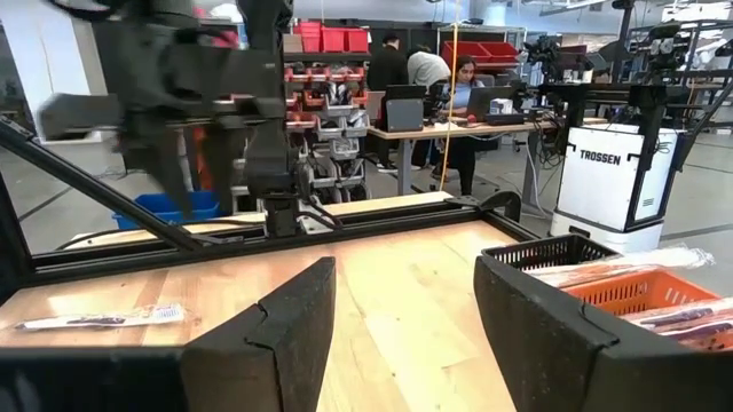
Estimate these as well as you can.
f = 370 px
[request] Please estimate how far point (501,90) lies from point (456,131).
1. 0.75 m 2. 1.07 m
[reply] 1
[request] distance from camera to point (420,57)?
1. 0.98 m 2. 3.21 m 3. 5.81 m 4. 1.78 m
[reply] 2
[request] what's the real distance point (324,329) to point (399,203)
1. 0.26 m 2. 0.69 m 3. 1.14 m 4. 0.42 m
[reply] 2
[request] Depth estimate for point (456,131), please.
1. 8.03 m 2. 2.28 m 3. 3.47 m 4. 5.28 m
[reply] 2
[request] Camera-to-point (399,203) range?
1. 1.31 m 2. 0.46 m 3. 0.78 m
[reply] 3
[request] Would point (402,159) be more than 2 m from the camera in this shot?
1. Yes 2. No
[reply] 1
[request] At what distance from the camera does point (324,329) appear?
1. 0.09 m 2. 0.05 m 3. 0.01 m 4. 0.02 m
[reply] 1
